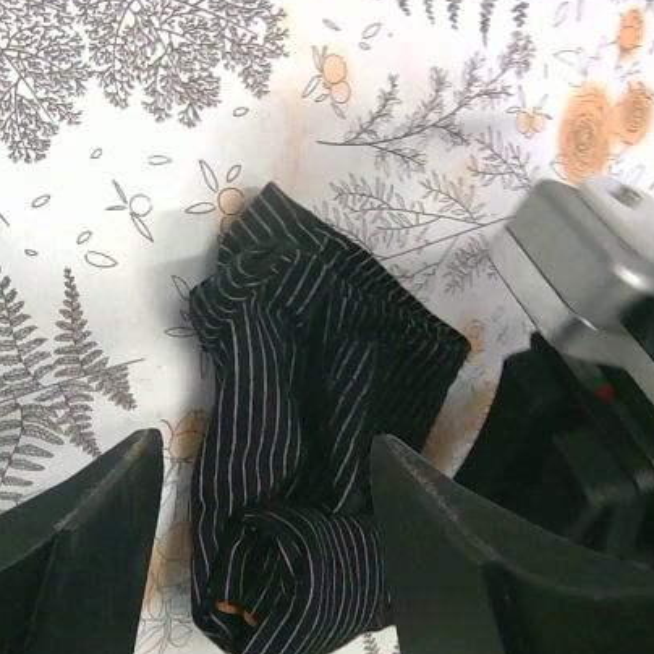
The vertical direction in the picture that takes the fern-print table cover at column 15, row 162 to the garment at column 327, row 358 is down.
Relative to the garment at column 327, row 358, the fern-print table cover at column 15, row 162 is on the left in the image.
